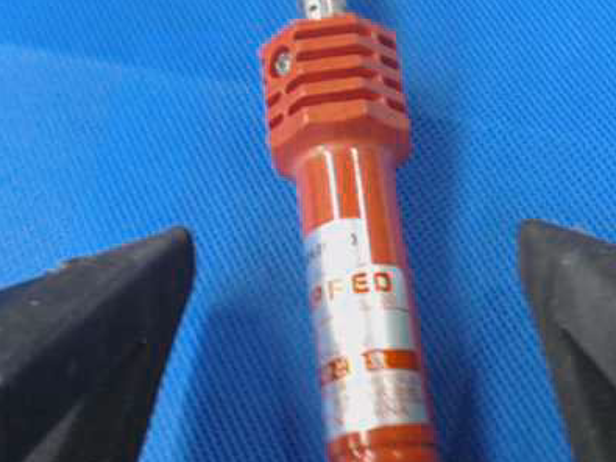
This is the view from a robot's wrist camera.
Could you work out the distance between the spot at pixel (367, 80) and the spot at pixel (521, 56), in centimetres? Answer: 5 cm.
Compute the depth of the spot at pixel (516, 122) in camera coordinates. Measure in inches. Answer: 7 in.
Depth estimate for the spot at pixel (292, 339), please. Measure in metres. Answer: 0.17 m.
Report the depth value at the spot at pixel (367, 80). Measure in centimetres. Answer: 15 cm.
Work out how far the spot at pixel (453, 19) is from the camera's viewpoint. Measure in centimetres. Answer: 20 cm.
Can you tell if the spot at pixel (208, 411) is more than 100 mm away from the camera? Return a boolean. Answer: True
